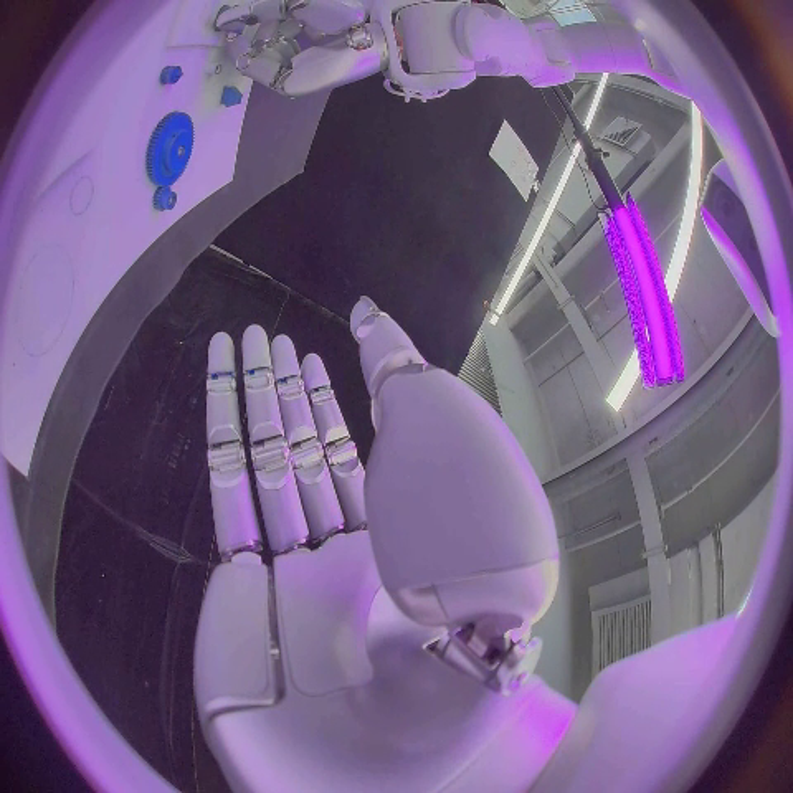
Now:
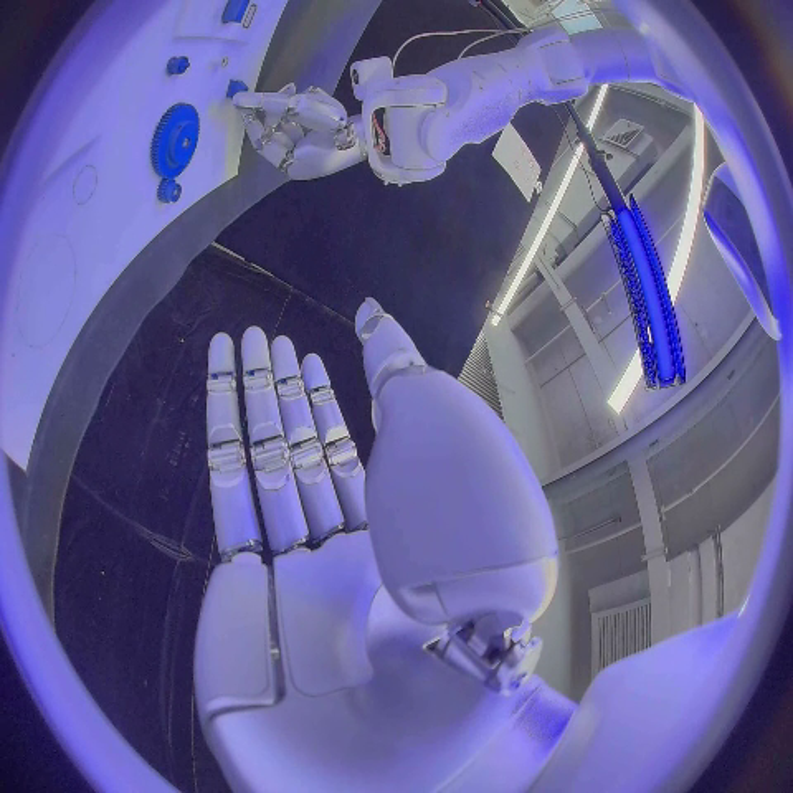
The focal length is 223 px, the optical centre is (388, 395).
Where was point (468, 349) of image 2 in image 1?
[466, 348]
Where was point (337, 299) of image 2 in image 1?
[335, 300]
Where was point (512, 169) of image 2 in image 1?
[509, 168]
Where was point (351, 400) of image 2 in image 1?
[350, 400]
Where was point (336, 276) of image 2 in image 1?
[333, 277]
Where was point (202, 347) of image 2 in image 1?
[201, 348]
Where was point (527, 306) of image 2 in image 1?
[526, 305]
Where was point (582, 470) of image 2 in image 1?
[581, 468]
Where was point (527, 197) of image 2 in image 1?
[525, 196]
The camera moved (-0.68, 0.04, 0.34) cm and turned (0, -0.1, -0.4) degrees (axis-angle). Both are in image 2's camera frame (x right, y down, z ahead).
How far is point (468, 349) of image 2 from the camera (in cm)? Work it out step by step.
In image 1: (466, 348)
Lens distortion: small
Without the rotation = (466, 348) rotated by (0, 0.1, 0.4) degrees = (467, 349)
Shift in x = 467 - 468 = -1 px, too small to triangulate
Depth by eye ≈ 124.8 cm
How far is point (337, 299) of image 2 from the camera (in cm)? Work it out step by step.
In image 1: (335, 300)
Lens distortion: too large to triangulate
Depth by eye ≈ 97.5 cm
